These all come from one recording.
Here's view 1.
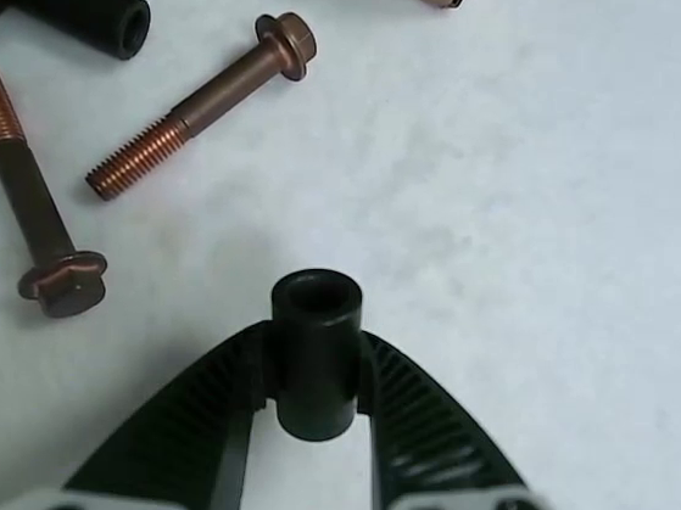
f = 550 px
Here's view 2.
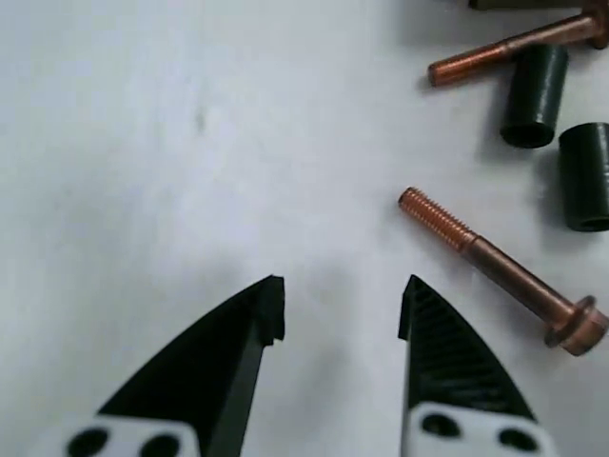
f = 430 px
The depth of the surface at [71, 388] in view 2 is 6.1 inches.
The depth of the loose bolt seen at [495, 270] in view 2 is 5.6 inches.
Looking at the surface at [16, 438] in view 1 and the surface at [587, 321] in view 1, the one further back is the surface at [587, 321] in view 1.
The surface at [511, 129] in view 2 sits 6.2 inches from the camera.
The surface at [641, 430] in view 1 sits 6.3 inches from the camera.
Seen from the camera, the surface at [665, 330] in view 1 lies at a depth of 6.7 inches.
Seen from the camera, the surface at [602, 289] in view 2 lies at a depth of 5.6 inches.
